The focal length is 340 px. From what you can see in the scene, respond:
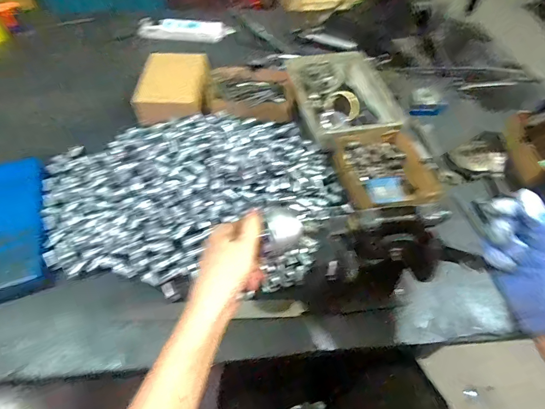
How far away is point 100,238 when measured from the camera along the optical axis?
51.0 cm

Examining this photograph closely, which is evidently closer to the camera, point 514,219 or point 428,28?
point 514,219

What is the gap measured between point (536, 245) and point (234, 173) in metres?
0.395

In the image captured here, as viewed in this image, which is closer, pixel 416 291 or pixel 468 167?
pixel 416 291

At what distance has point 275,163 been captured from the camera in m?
0.589

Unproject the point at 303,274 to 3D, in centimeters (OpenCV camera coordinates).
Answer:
(4.5, 10.1, 49.4)

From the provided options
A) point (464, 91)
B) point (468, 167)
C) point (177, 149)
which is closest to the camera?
point (177, 149)

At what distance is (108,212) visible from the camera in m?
0.527

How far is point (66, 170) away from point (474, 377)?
115.0cm

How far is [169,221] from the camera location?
528 millimetres

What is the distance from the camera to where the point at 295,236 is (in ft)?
1.158

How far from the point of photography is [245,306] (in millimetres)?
474

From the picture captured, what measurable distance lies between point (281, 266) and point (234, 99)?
1.243 feet

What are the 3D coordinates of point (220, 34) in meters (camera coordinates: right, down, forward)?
(-0.135, -0.444, 0.899)

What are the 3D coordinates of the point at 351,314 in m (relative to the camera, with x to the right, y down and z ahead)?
(0.111, 0.155, 0.485)

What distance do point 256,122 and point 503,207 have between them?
0.457 metres

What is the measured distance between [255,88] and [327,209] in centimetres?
33.0

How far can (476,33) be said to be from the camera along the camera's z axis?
977mm

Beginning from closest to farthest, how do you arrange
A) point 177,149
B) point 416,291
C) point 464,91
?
point 416,291 < point 177,149 < point 464,91

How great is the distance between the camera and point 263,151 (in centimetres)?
59.6

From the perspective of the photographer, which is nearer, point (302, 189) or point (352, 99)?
point (302, 189)

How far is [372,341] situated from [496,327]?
0.176 meters

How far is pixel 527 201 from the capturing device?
32.7 centimetres
